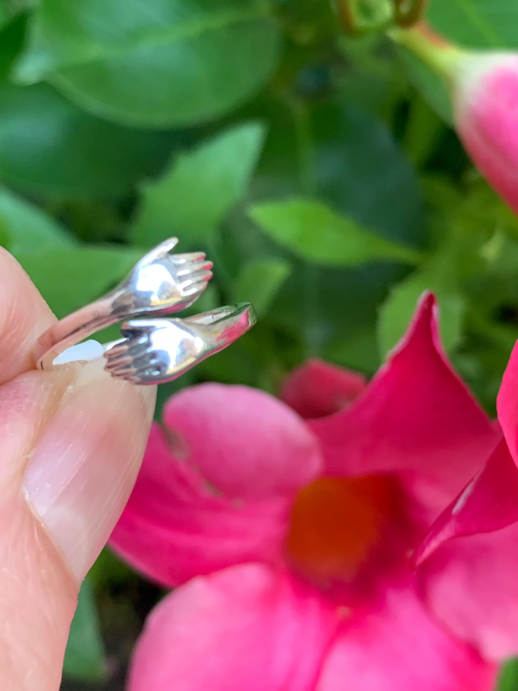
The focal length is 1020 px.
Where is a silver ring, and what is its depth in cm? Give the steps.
Position in the image: (148, 335)
Endpoints: (37, 354), (250, 304)
Size in pixels = sqrt((250 - 37)^2 + (354 - 304)^2) = 219 px
Real size: about 2.0 cm
Depth = focal length * real size / size in pixels = 1020 * 2.0 / 219 = 9.3 cm
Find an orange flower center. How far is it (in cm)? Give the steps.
Position in the image: (338, 526)
Endpoints: (300, 571), (379, 477)
Size in pixels = sqrt((379 - 300)^2 + (571 - 477)^2) = 123 px
Real size: about 1.5 cm
Depth = focal length * real size / size in pixels = 1020 * 1.5 / 123 = 12.4 cm
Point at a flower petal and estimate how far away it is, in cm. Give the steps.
Position in the image: (201, 492)
Endpoints: (141, 571), (284, 405)
Size in pixels = sqrt((284 - 141)^2 + (571 - 405)^2) = 219 px
Real size: about 2.4 cm
Depth = focal length * real size / size in pixels = 1020 * 2.4 / 219 = 11.2 cm
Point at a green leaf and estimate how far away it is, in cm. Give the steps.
Position in the image: (325, 235)
Endpoints: (248, 211), (418, 263)
Size in pixels = sqrt((418 - 248)^2 + (263 - 211)^2) = 178 px
Real size: about 2.4 cm
Depth = focal length * real size / size in pixels = 1020 * 2.4 / 178 = 13.8 cm
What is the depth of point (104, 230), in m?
0.179
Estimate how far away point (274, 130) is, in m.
0.168
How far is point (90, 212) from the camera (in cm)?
18.3
